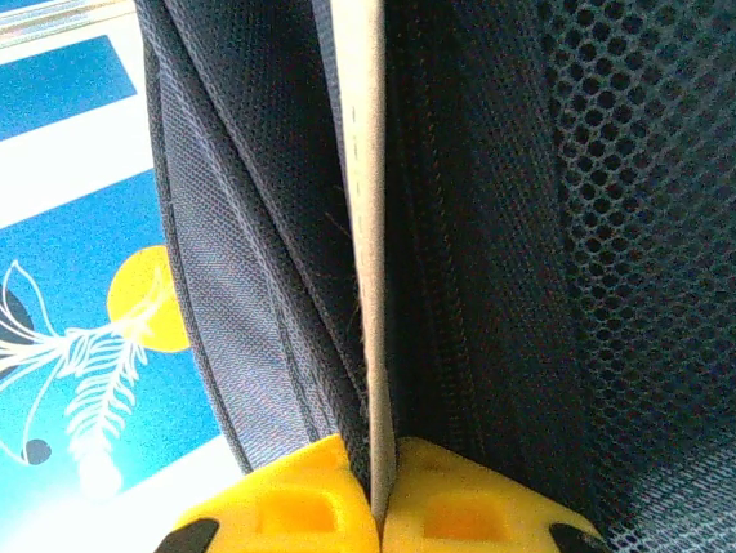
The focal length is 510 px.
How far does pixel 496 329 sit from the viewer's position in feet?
0.289

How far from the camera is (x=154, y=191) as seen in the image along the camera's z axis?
76.7cm

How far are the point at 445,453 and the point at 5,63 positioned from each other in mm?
874

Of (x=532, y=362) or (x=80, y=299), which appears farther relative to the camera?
(x=80, y=299)

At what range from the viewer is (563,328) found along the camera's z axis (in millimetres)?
81

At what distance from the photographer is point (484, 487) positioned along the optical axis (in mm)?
71

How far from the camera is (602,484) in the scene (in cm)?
8.7

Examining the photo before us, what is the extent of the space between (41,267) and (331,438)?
0.771 m

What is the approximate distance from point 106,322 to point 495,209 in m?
0.769

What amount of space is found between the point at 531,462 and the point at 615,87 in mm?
64

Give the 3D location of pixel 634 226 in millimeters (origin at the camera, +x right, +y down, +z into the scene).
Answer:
(37, -7, 70)

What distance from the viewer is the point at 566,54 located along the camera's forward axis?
0.067 metres

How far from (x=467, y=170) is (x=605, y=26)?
27 millimetres

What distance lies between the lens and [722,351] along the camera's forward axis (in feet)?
0.229

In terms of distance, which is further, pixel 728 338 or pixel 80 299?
pixel 80 299

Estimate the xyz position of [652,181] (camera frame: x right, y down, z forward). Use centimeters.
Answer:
(3.8, -1.3, 6.7)

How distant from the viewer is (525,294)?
0.083 meters

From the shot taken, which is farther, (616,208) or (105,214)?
(105,214)

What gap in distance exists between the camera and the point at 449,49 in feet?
0.249

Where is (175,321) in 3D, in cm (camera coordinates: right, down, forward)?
(-29.0, 6.8, 76.7)

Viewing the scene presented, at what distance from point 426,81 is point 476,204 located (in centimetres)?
2.1
